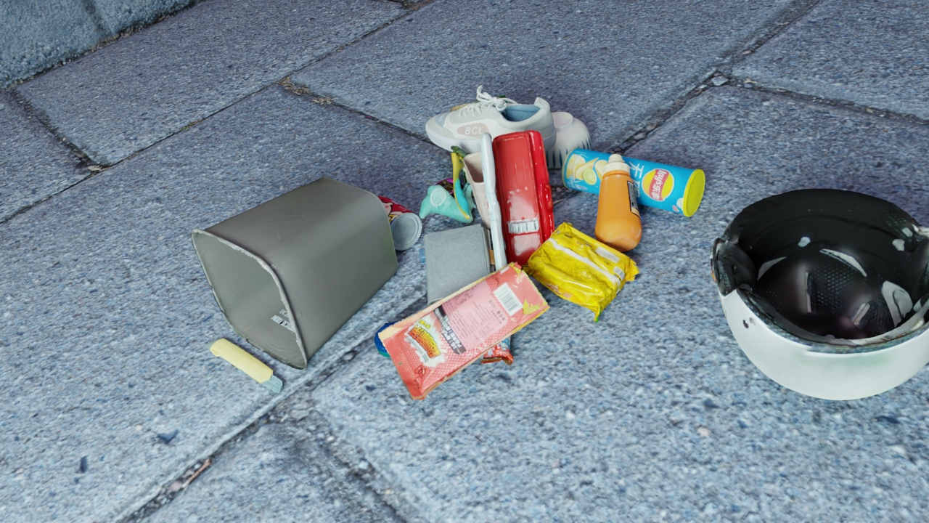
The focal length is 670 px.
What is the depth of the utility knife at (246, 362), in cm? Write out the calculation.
Edge pixels: (213, 342), (282, 386)
Physical size across the view ≈ 11.6 cm
Size in pixels = sqrt((282 - 213)^2 + (386 - 342)^2) = 82 px
Distance from the camera = focal length * physical size / size in pixels = 670 * 11.6 / 82 = 94.8 cm
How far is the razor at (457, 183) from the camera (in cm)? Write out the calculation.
Edge pixels: (454, 150), (466, 222)
Physical size across the view ≈ 11.9 cm
Size in pixels = sqrt((466 - 454)^2 + (222 - 150)^2) = 73 px
Distance from the camera = focal length * physical size / size in pixels = 670 * 11.9 / 73 = 109.2 cm
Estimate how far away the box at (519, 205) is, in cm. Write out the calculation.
Edge pixels: (504, 134), (525, 263)
Physical size across the view ≈ 18.5 cm
Size in pixels = sqrt((525 - 504)^2 + (263 - 134)^2) = 131 px
Distance from the camera = focal length * physical size / size in pixels = 670 * 18.5 / 131 = 94.6 cm
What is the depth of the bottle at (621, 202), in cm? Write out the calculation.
Edge pixels: (621, 156), (610, 246)
Physical size across the view ≈ 13.3 cm
Size in pixels = sqrt((621 - 610)^2 + (246 - 156)^2) = 91 px
Distance from the camera = focal length * physical size / size in pixels = 670 * 13.3 / 91 = 97.9 cm
